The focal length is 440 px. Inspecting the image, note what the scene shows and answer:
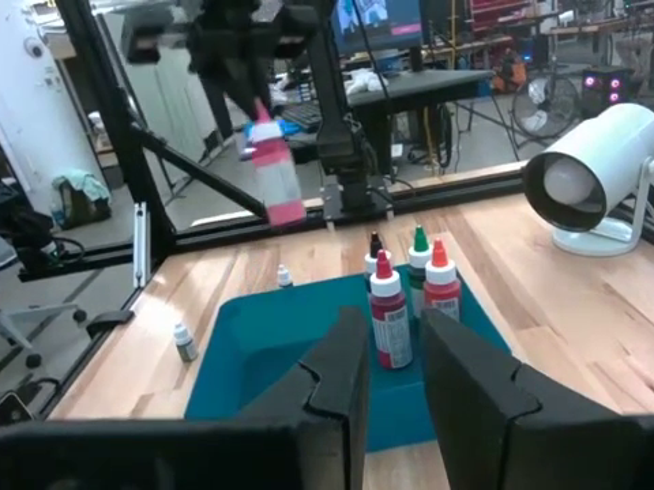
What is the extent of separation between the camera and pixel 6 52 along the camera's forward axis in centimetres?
358.7

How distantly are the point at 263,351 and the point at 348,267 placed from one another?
0.668ft

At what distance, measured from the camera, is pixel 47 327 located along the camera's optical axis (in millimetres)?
2566

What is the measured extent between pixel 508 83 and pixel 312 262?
13.076 ft

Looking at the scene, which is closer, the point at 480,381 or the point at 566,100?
the point at 480,381

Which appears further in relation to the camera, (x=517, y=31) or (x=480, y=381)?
(x=517, y=31)

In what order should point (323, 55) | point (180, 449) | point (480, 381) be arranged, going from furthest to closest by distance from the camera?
point (323, 55)
point (480, 381)
point (180, 449)

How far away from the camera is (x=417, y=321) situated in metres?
0.469

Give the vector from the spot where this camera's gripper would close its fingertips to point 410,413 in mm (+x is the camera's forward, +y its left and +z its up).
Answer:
(222, -47, -108)

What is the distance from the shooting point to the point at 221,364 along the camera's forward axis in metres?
0.432

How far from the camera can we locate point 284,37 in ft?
1.484

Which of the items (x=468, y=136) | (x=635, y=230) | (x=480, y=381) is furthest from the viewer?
(x=468, y=136)

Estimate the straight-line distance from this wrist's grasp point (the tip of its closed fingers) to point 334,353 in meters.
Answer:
0.033

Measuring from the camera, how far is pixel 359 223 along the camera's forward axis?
0.796 m

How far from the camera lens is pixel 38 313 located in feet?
8.543

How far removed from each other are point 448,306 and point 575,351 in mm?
129

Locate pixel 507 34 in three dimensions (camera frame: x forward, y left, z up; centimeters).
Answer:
(377.6, -158.4, 184.4)

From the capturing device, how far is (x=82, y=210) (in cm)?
399.2

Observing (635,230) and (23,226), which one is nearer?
(635,230)

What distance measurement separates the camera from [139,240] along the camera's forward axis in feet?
2.518

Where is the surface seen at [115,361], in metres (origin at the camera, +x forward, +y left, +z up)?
(0.549, 0.257, -0.142)

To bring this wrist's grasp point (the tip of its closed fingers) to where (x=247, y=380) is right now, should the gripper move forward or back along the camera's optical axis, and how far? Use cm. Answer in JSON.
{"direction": "forward", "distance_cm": 35.8}

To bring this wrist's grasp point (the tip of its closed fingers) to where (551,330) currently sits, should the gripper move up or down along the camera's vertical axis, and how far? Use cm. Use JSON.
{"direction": "down", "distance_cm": 6.8}

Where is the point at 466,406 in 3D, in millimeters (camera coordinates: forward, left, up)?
(73, -24, -27)

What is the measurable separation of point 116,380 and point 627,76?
4.362 meters

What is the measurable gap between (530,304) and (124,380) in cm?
46.6

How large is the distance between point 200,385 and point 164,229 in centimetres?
50.1
